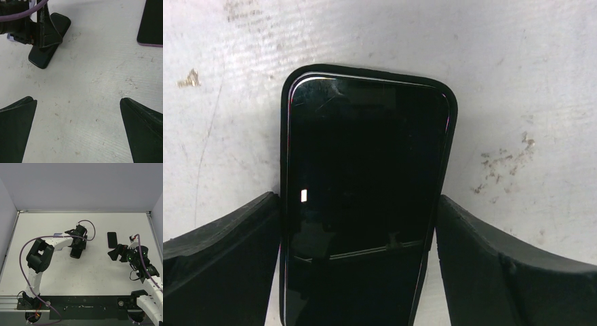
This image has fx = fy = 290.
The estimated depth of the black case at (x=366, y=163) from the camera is 13.3 centimetres.
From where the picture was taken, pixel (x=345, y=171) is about 13.4 centimetres away.
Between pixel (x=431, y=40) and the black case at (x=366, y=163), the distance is 6.0 centimetres.
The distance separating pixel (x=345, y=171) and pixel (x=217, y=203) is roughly 7.3 centimetres.
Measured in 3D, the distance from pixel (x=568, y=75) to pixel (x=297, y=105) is 12.0 centimetres.
